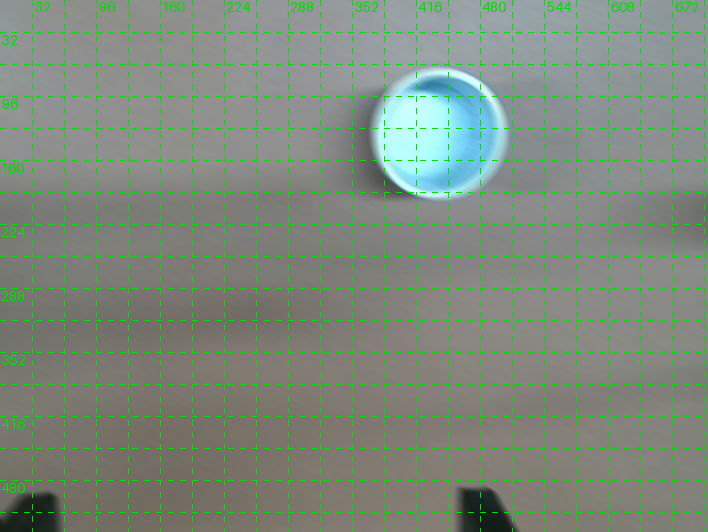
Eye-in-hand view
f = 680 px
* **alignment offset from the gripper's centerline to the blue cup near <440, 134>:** right 12.6 cm, then up 11.3 cm
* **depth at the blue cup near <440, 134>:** 56.1 cm
